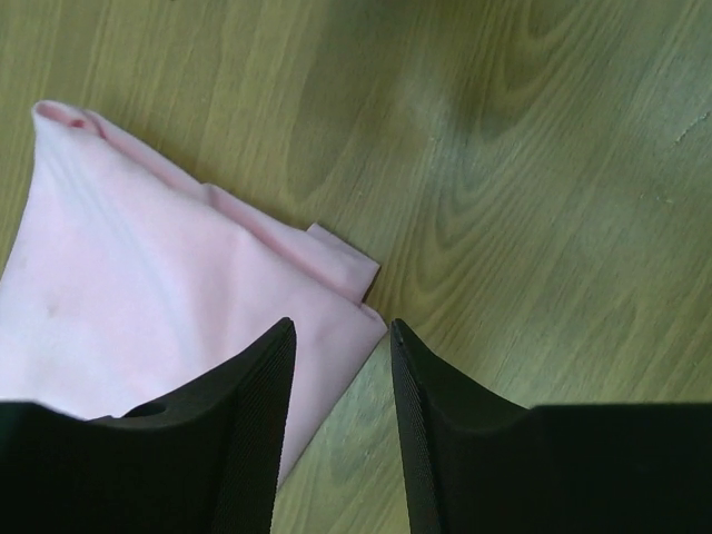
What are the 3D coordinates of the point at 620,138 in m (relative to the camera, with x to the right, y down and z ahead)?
(0.098, -0.050, 0.162)

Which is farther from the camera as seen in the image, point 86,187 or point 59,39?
point 59,39

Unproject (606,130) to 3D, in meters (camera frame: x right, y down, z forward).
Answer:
(0.094, -0.054, 0.163)

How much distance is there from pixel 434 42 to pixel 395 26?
1.8 cm

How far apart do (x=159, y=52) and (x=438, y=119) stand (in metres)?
0.14

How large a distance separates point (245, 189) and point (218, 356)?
77mm

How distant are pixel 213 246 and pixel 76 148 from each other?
0.225ft

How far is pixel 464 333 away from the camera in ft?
0.61

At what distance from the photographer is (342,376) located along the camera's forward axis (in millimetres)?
187

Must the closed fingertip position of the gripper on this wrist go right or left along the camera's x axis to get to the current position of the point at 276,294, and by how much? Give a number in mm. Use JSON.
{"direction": "left", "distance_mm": 28}

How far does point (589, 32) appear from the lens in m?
0.16

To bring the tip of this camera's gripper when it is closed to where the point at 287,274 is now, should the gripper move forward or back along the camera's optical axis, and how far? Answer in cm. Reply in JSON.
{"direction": "forward", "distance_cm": 3.1}

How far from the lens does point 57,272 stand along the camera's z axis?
208 millimetres

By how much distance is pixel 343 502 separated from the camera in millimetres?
214

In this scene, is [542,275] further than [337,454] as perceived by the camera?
No

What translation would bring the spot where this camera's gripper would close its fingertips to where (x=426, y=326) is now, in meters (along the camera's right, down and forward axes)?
(0.036, 0.005, 0.042)

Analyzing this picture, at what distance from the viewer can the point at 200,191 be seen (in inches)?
7.50

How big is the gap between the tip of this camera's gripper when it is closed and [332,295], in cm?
3.2

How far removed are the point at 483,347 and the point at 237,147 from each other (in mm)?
143

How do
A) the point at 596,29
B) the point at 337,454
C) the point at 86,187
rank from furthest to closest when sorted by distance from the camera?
the point at 337,454, the point at 86,187, the point at 596,29

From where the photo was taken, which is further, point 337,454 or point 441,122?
point 337,454

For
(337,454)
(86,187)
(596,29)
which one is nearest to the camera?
(596,29)

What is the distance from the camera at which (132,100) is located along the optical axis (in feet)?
0.69

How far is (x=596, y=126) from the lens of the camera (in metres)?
0.16

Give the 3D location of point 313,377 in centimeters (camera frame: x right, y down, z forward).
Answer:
(-2.0, 4.5, 18.6)

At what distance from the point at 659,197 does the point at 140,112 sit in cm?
23.1

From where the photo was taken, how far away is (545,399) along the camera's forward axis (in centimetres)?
18.3
